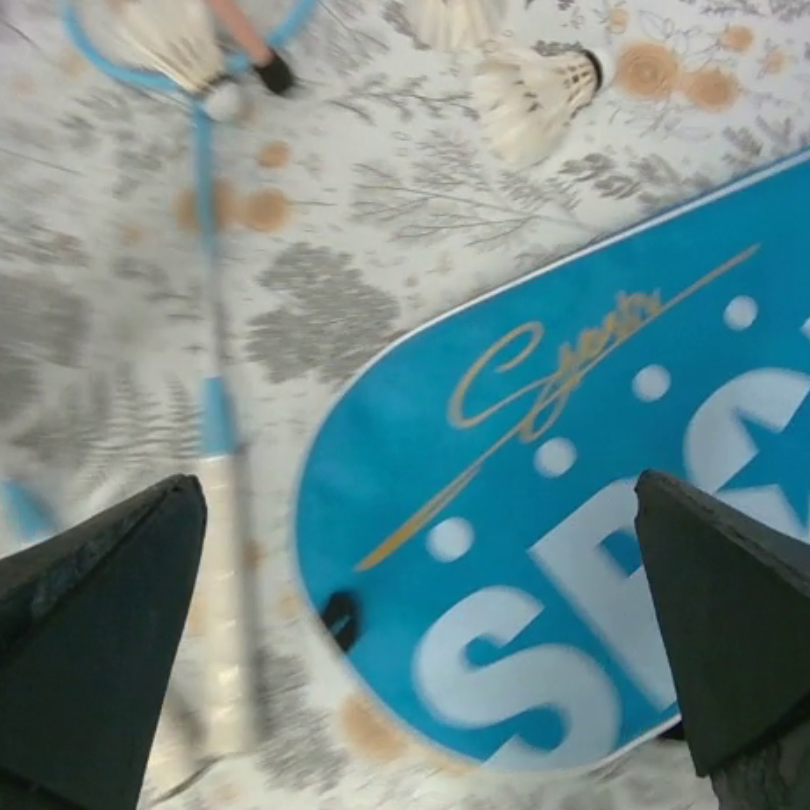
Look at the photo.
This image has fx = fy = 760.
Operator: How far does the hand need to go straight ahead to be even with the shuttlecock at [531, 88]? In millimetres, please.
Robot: 360
